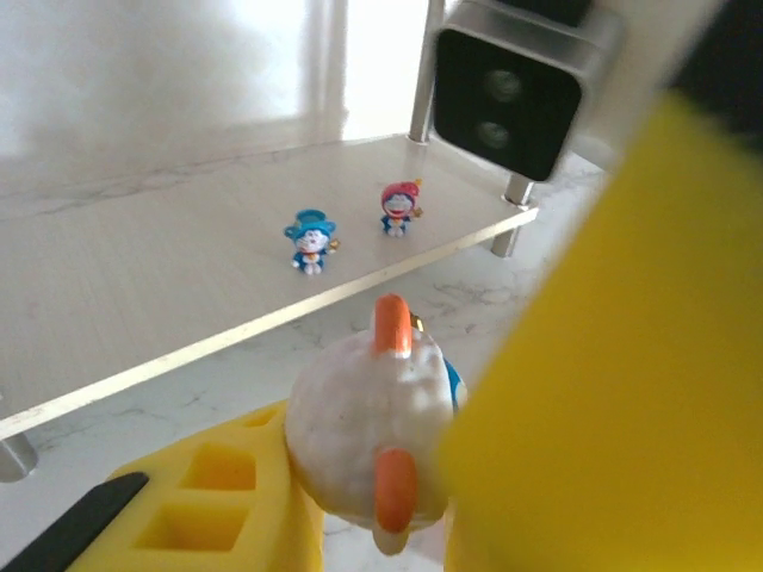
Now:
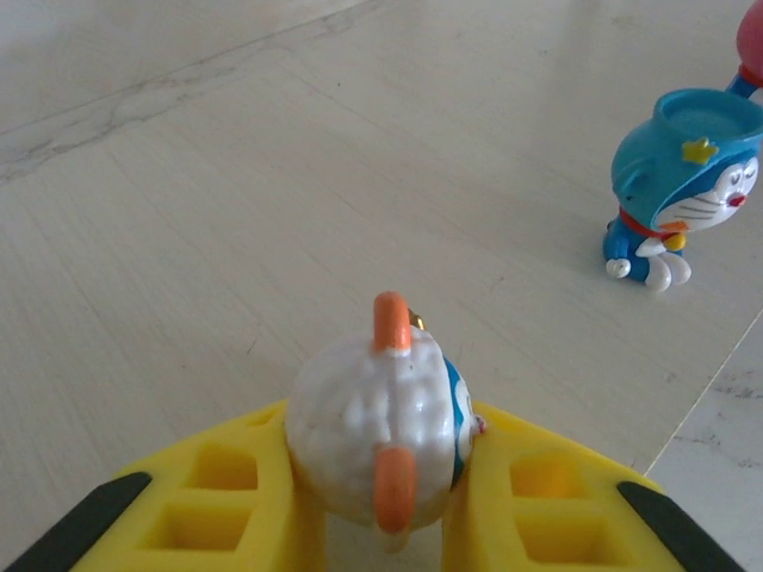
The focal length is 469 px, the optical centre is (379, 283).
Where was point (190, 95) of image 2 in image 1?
[183, 181]
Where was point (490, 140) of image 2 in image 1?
[286, 221]
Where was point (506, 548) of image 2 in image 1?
on the gripper
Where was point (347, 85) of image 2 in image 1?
[242, 191]
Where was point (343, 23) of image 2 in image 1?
[283, 156]
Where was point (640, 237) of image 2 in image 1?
[302, 254]
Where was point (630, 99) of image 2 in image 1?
[353, 215]
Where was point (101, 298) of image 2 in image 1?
[119, 246]
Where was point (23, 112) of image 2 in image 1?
[93, 174]
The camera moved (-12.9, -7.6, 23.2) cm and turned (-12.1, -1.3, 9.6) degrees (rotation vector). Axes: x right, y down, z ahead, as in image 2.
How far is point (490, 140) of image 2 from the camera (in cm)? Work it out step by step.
Match in image 1: (286, 221)
Lens distortion: small
With the camera's turn undone = (286, 221) rotated by (12.1, 1.3, -9.6) degrees = (275, 133)
Shift in x = 275 - 490 = -215 px
Pixels from centre = 275 - 379 = -104 px
Depth = (focal length * move right - pixels from centre * move ahead) / shift = (469 * (-12.9) - (-104) * 23.2) / (-215) = (-6050.1 - (-2412.8)) / (-215) = -3637.3 / (-215) = 16.9 cm
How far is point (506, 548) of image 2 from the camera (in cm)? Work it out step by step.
Match in image 1: it moves with the camera, so can't triangulate
Depth by eye ~ 5.0 cm
